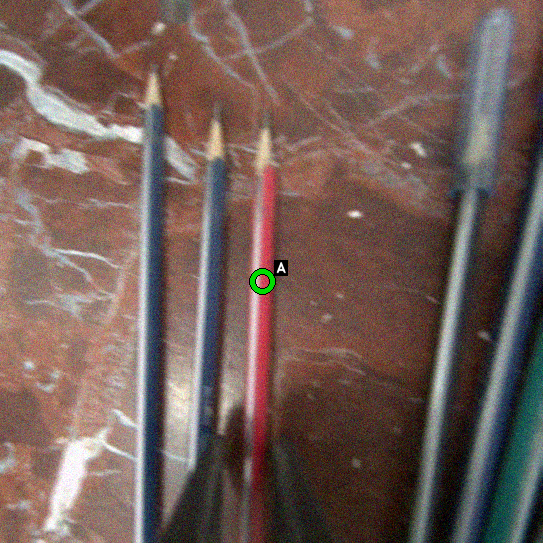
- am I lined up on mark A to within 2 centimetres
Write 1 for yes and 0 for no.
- 0
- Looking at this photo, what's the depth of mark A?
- about 9.6 centimetres
